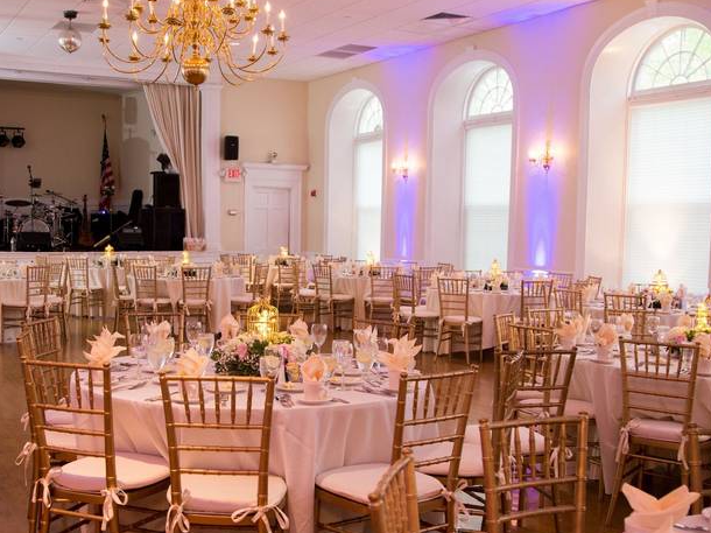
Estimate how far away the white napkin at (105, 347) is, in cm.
448.2
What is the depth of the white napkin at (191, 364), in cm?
410.5
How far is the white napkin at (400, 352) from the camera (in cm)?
428.1
